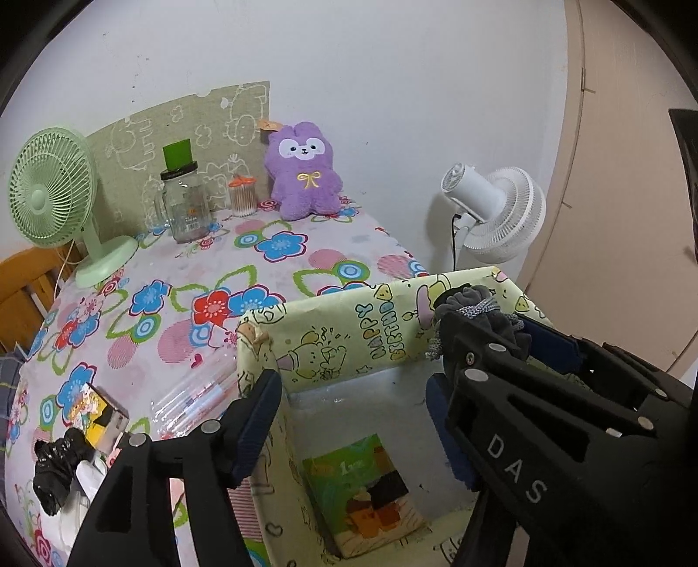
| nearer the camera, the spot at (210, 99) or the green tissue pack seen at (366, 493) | the green tissue pack seen at (366, 493) |
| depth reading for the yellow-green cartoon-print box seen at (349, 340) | 0.179 m |
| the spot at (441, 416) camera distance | 0.073 m |
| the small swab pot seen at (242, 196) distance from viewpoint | 0.467 m |
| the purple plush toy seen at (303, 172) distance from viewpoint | 0.442 m |
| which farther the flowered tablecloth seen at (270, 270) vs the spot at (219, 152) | the spot at (219, 152) |
